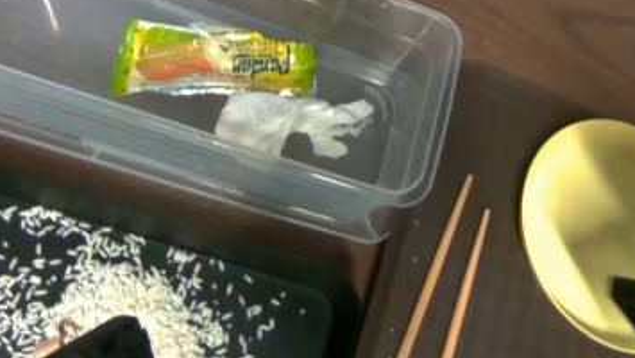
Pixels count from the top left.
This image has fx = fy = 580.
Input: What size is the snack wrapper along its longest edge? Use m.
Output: 0.132 metres
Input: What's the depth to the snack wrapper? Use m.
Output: 0.410 metres
